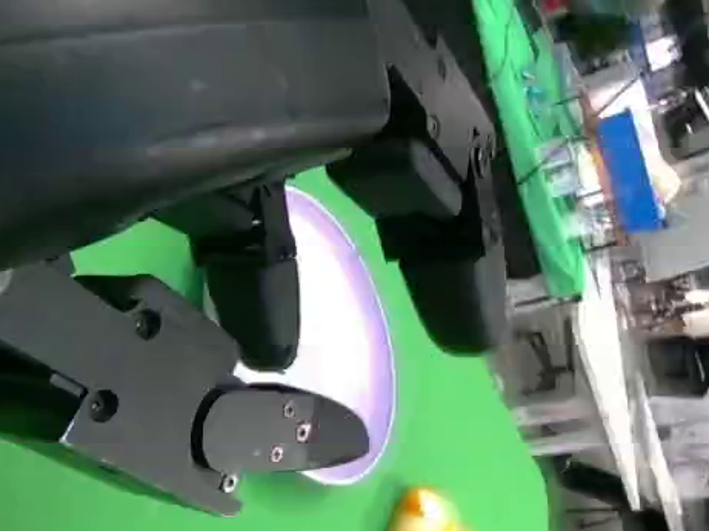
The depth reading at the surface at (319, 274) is 44 cm.
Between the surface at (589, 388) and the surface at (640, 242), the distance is 42 cm.
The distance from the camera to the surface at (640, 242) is 142 cm.
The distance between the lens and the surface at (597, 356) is 131 cm.
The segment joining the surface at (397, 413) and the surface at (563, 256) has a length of 67 cm.
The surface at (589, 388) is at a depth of 123 cm.
